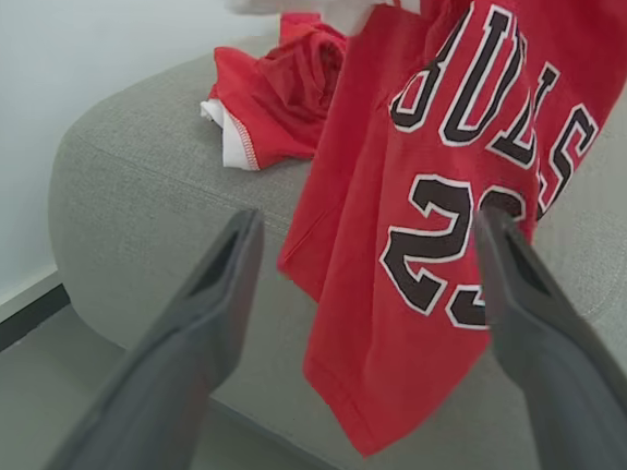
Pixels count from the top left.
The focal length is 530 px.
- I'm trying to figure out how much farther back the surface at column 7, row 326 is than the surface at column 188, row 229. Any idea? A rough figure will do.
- 9 inches
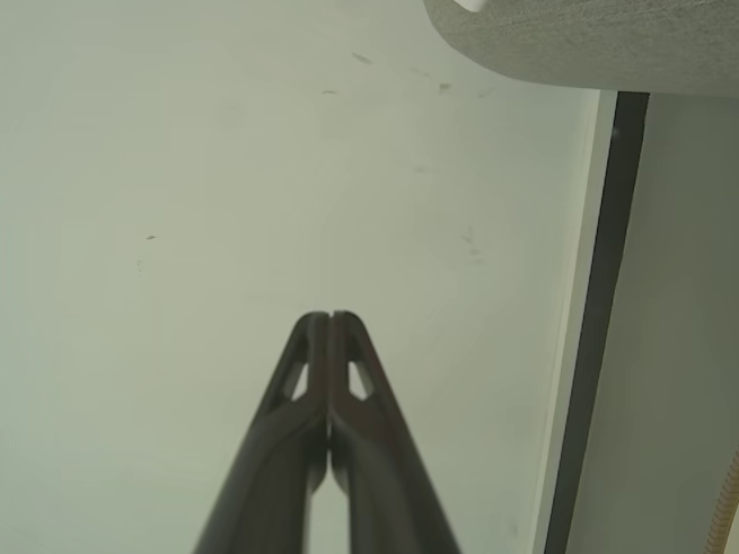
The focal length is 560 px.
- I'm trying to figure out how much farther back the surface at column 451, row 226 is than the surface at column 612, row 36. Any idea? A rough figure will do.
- 16 inches
